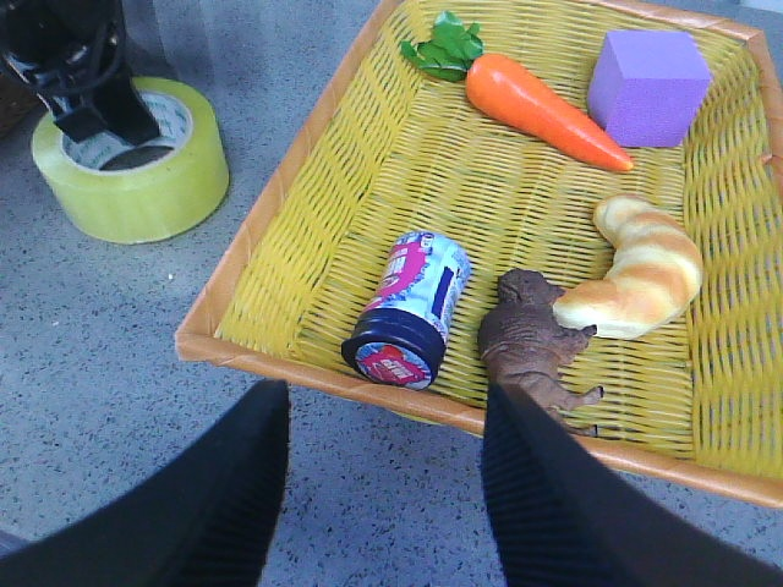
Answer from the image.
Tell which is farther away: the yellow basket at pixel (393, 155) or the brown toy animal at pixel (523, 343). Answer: yellow basket
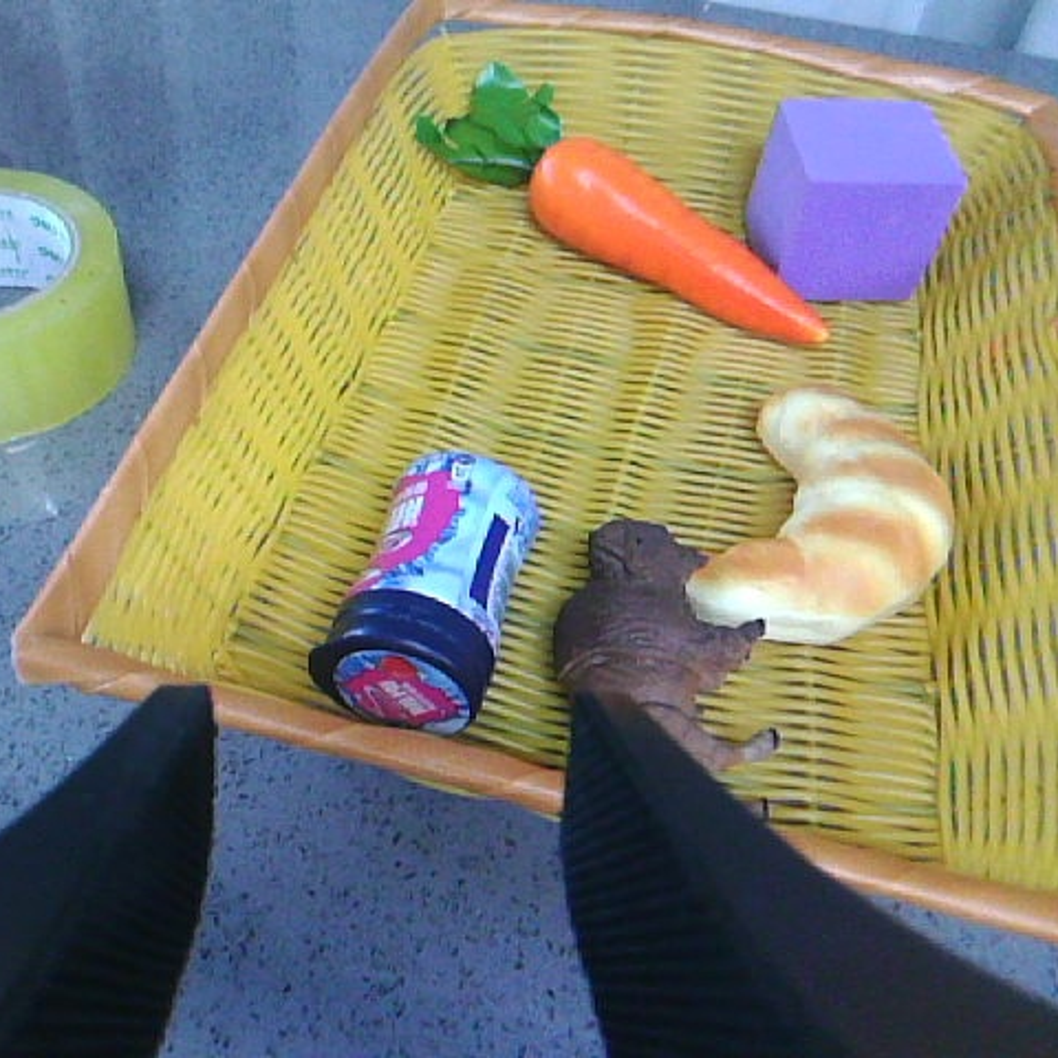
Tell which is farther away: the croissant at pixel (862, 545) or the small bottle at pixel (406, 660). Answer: croissant
